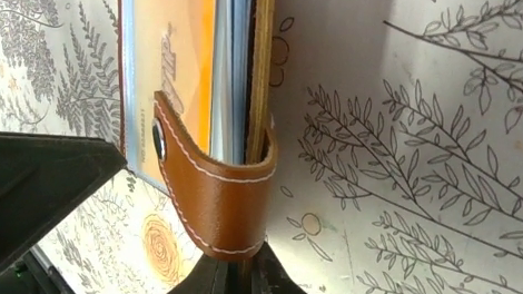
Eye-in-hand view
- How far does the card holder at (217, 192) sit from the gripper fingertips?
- About 47 mm
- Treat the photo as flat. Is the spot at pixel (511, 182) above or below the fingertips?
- Above
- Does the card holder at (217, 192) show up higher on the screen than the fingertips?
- Yes
